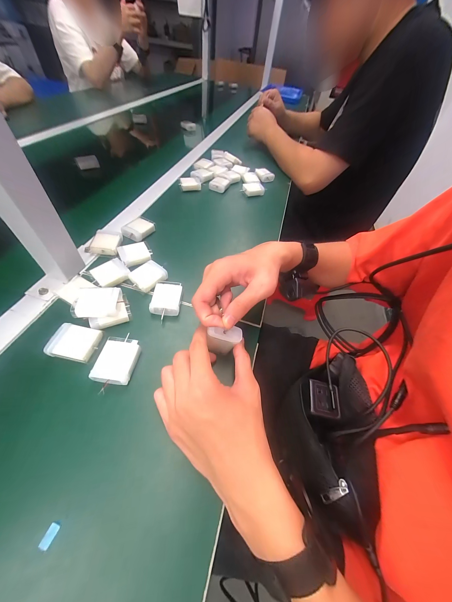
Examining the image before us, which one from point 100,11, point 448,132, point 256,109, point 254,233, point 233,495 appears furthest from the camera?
point 448,132

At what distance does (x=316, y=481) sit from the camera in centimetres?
28.9

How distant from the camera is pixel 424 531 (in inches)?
7.44

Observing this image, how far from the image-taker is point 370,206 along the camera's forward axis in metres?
0.719

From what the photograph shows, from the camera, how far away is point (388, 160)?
1.996ft

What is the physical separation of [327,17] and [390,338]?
872 millimetres

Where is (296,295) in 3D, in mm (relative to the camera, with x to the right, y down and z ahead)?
(103, -8, 306)

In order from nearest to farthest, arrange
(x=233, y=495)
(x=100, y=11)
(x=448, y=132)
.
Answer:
(x=233, y=495) → (x=100, y=11) → (x=448, y=132)

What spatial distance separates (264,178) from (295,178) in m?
0.104

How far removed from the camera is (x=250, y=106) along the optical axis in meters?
1.104

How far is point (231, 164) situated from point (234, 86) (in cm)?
134.6

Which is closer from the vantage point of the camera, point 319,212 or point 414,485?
point 414,485

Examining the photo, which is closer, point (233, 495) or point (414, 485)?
point (233, 495)

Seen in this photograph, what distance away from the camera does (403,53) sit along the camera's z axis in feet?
1.429

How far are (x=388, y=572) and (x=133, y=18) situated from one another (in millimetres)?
2005

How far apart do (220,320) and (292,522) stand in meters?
0.174

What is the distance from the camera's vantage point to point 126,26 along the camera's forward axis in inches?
43.01

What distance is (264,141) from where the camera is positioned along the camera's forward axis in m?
0.711

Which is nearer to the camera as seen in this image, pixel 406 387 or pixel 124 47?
pixel 406 387

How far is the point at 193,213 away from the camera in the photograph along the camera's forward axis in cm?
54.0

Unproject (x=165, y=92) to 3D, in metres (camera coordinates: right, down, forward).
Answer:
(-0.327, -1.122, 1.119)

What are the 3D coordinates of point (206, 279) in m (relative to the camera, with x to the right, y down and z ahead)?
(-0.021, -0.024, 0.224)

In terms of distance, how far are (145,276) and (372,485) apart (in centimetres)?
42.2
